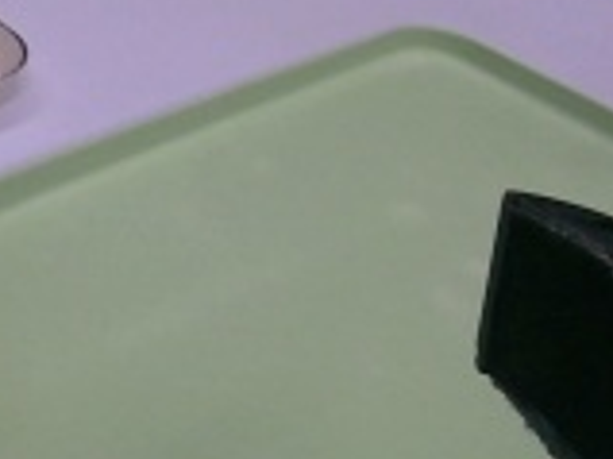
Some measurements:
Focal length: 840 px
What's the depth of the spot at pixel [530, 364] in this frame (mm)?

The spot at pixel [530, 364] appears at a camera distance of 99 millimeters.

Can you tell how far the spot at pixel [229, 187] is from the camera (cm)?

Along the camera's viewing axis, the spot at pixel [229, 187] is 33.2 centimeters out.

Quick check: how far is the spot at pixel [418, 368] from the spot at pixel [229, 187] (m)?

The segment joining the spot at pixel [418, 368] and the spot at pixel [229, 187] has a length of 0.099 meters.

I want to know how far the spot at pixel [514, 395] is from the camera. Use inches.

The spot at pixel [514, 395] lies at roughly 4.0 inches from the camera.

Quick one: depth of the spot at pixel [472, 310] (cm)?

From the viewpoint of this photo, the spot at pixel [472, 310] is 31.7 centimeters away.

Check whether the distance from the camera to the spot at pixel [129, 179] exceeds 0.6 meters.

No.

